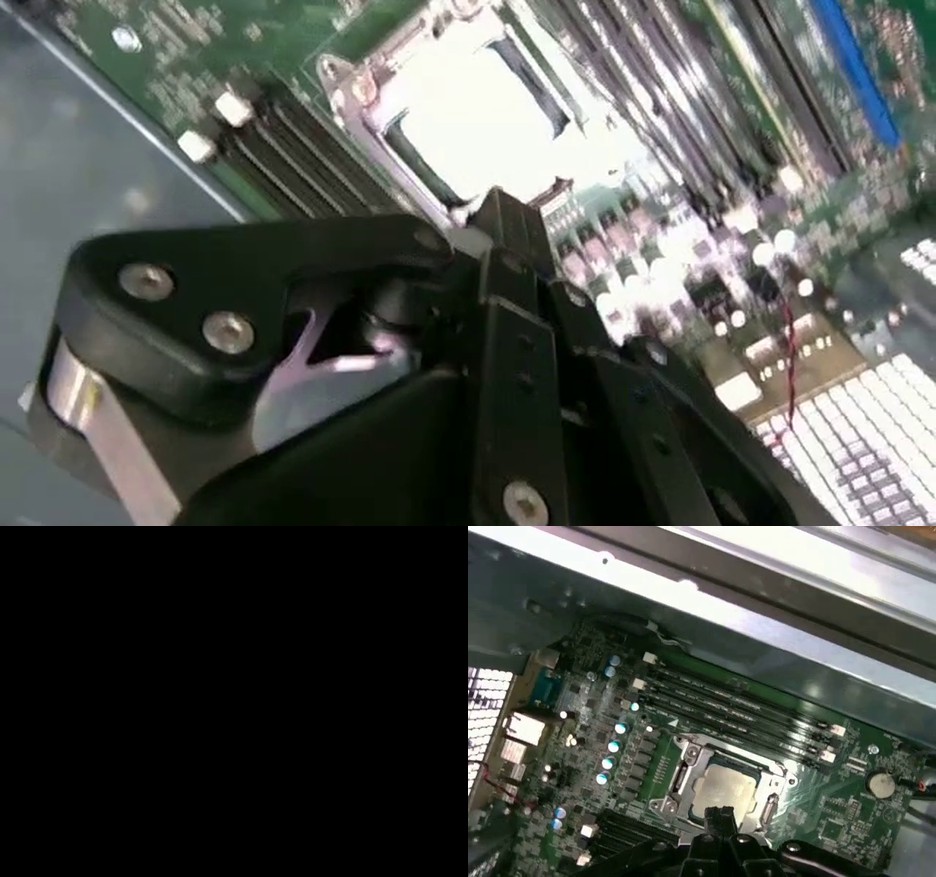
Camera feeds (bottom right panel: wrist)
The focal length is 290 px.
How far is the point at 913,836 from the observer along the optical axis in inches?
9.73

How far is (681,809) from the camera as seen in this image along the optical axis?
0.732ft

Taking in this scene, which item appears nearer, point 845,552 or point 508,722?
point 508,722

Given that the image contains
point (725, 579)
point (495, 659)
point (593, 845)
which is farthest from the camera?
point (593, 845)

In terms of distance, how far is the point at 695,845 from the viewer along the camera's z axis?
105 millimetres

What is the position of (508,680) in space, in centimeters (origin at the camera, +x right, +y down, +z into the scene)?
(-12.6, -1.6, 18.8)

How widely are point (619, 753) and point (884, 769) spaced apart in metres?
0.21

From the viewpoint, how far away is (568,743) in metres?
0.23

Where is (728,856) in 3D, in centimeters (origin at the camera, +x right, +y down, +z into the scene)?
(1.0, 5.7, 10.8)

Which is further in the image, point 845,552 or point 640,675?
point 845,552

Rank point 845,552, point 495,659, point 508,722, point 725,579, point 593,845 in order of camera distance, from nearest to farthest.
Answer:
point 725,579
point 495,659
point 508,722
point 593,845
point 845,552

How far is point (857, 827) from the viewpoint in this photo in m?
0.23

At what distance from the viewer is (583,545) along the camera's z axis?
7.7 centimetres

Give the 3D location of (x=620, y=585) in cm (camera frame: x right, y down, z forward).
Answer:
(-2.2, -3.3, 7.8)

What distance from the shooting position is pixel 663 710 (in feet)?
0.75

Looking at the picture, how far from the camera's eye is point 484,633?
0.433ft

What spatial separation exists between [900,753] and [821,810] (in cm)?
7.9

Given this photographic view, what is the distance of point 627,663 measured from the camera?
22.8 cm

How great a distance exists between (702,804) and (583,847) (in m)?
0.09

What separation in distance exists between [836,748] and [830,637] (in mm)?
178

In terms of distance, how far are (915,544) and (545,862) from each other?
402 millimetres

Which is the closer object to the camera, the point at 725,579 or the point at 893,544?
the point at 725,579

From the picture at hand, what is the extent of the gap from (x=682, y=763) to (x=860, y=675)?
168 mm
